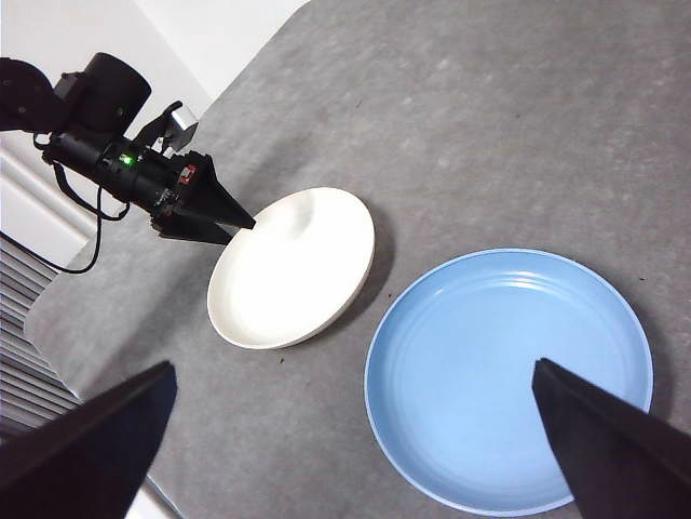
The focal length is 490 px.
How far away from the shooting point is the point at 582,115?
1.564ft

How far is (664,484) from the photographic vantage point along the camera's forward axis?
77 mm

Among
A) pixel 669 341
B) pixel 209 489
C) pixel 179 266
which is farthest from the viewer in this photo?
pixel 179 266

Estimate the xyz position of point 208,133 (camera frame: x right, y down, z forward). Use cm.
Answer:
(-24.0, -20.6, 80.7)

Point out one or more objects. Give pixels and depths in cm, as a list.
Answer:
- blue plate (507, 378): 35.9 cm
- white plate (293, 267): 52.7 cm

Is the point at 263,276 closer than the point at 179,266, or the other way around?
the point at 263,276

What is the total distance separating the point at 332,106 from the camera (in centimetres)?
68.8

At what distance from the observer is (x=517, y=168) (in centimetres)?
47.5

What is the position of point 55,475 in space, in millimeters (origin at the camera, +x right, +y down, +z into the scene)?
(-50, 36, 81)

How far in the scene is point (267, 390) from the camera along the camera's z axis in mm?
454

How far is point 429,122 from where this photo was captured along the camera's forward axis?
1.882 ft

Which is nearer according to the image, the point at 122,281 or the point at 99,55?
the point at 99,55

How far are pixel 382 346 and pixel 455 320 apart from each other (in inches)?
2.49

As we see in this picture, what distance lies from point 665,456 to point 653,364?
0.297 m

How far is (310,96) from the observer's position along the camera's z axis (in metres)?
0.729

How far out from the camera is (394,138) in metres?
0.584

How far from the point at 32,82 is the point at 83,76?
0.041 meters

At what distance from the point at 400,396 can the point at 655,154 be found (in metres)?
0.298
